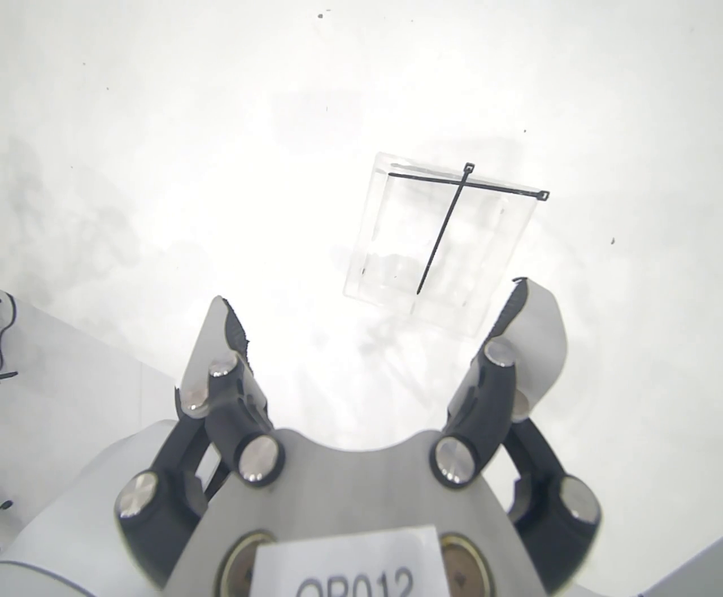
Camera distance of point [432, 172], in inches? 7.1 in
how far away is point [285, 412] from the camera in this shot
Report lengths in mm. 263 mm
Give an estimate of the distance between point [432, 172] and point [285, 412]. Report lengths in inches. 10.4 in
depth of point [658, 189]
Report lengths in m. 0.156 m
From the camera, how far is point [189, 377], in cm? 8.4 cm
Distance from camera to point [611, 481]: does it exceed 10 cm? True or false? true
